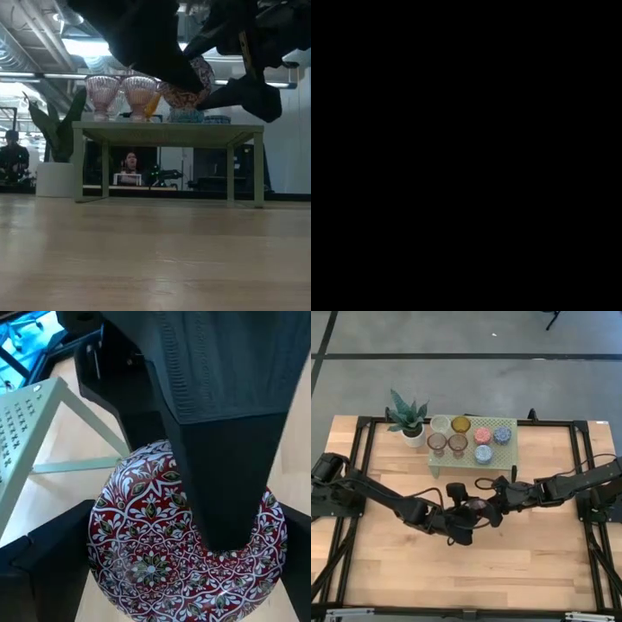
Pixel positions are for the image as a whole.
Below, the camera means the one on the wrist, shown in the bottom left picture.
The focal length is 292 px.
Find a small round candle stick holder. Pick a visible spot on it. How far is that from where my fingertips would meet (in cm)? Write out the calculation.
Where the fingertips would meet: pixel (180, 513), depth: about 11.0 cm
Small round candle stick holder: pixel (160, 550), depth: about 8.8 cm
Forward = object depth - fingertip depth = 8.8 - 11.0 = -2.2 cm
Right of the fingertips: about -0.8 cm
Down from the fingertips: about 0.7 cm
Straight-line distance = sqrt(forward^2 + right^2 + down^2) = sqrt((-2.2)^2 + (-0.8)^2 + 0.7^2) = 2.4 cm
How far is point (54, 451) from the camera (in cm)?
44.8
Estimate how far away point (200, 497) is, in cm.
6.9
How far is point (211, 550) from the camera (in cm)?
8.0
